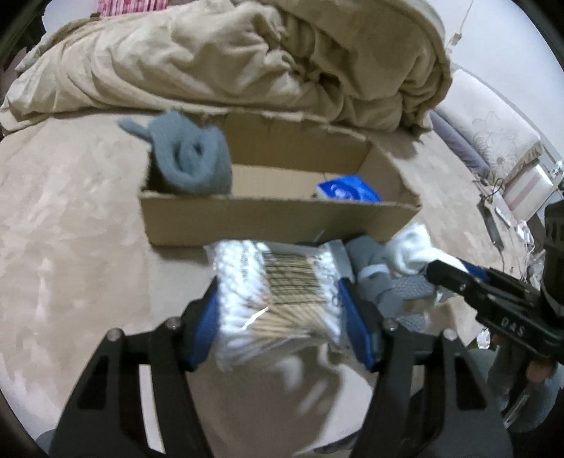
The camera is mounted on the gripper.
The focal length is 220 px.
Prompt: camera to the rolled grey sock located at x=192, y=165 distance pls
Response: Around 11.1 cm.

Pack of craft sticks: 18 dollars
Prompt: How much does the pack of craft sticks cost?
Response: 18 dollars

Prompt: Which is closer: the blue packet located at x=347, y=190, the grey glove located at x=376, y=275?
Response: The grey glove.

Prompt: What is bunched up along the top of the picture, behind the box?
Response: It is a rumpled beige duvet or blanket.

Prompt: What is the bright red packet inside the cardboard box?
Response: The packet is blue, not red.

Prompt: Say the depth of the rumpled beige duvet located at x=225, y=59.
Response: Around 24.6 cm.

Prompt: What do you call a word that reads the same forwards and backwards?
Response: A palindrome

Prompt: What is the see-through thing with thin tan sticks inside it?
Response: A clear plastic bag

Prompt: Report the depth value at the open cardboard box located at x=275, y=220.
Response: Around 15.2 cm.

